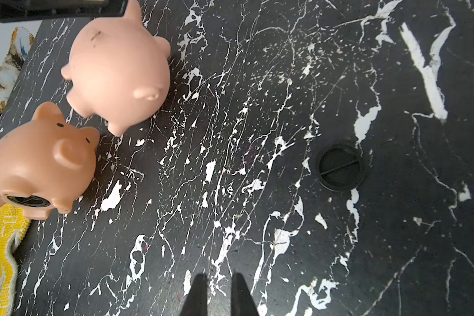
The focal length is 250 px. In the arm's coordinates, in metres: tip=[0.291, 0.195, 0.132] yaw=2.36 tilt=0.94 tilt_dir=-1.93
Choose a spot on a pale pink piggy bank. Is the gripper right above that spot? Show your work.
Pale pink piggy bank: at (120, 72)
Going straight down, the gripper lands at: (297, 266)
Error right in the picture ≈ -0.137 m
Error up in the picture ≈ 0.162 m
Picture right, in the arm's axes = (cos(yaw), sin(yaw)) = (cos(2.36), sin(2.36)) = (-0.710, 0.704)
Picture up, in the arm's axes = (-sin(yaw), cos(yaw)) = (-0.704, -0.710)
Move = error right × picture right + error up × picture up = -0.137 × (-0.710, 0.704) + 0.162 × (-0.704, -0.710) = (-0.017, -0.211) m
Target = tip + move = (0.291, 0.195) + (-0.017, -0.211) = (0.274, -0.016) m
Length of the move = √((-0.017)² + (-0.211)²) = 0.212 m
Lined up (within 0.02 m)? 0.212 ≥ 0.02, so no
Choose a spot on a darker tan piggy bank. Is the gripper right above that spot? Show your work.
Darker tan piggy bank: at (42, 165)
Going straight down, the gripper lands at: (297, 266)
Error right in the picture ≈ -0.246 m
Error up in the picture ≈ 0.088 m
Picture right, in the arm's axes = (cos(yaw), sin(yaw)) = (cos(2.36), sin(2.36)) = (-0.710, 0.704)
Picture up, in the arm's axes = (-sin(yaw), cos(yaw)) = (-0.704, -0.710)
Move = error right × picture right + error up × picture up = -0.246 × (-0.710, 0.704) + 0.088 × (-0.704, -0.710) = (0.113, -0.236) m
Target = tip + move = (0.291, 0.195) + (0.113, -0.236) = (0.404, -0.041) m
Length of the move = √(0.113² + (-0.236)²) = 0.262 m
Lined up (within 0.02 m)? 0.262 ≥ 0.02, so no
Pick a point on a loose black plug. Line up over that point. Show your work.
Loose black plug: at (341, 167)
Going straight down, the gripper lands at: (297, 266)
Error right in the picture ≈ 0.042 m
Error up in the picture ≈ 0.067 m
Picture right, in the arm's axes = (cos(yaw), sin(yaw)) = (cos(2.36), sin(2.36)) = (-0.710, 0.704)
Picture up, in the arm's axes = (-sin(yaw), cos(yaw)) = (-0.704, -0.710)
Move = error right × picture right + error up × picture up = 0.042 × (-0.710, 0.704) + 0.067 × (-0.704, -0.710) = (-0.077, -0.018) m
Target = tip + move = (0.291, 0.195) + (-0.077, -0.018) = (0.214, 0.177) m
Length of the move = √((-0.077)² + (-0.018)²) = 0.079 m
Lined up to begin with (within 0.02 m)? 0.079 ≥ 0.02, so no
